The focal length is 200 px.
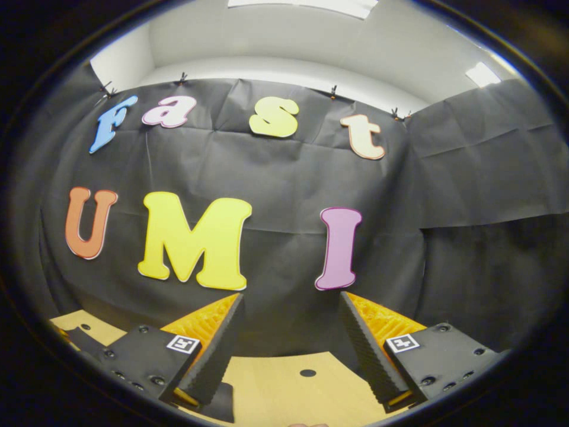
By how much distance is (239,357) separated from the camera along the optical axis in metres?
0.461

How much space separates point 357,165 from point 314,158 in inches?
6.88

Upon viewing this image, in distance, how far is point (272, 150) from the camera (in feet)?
2.070

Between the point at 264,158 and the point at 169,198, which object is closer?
the point at 169,198

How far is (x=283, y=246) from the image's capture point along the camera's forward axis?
1.758 feet

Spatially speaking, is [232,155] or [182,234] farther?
[232,155]

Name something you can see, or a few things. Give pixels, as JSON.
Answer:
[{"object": "white ceiling", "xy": [291, 41]}]

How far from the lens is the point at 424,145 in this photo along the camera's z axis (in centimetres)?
66.7

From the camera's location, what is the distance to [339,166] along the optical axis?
66.8 centimetres

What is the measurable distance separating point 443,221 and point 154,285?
104.3cm

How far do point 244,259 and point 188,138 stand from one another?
503 mm

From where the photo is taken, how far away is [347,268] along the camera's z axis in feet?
1.892

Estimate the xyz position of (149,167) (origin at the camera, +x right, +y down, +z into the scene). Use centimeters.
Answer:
(-45.2, -17.6, 49.8)

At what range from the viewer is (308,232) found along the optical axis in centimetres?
56.6

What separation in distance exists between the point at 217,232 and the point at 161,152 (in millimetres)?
384

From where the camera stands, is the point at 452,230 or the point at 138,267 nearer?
the point at 138,267

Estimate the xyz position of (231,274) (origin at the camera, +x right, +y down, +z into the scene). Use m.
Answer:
(-0.147, 0.190, 0.481)

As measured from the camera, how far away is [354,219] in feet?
2.016
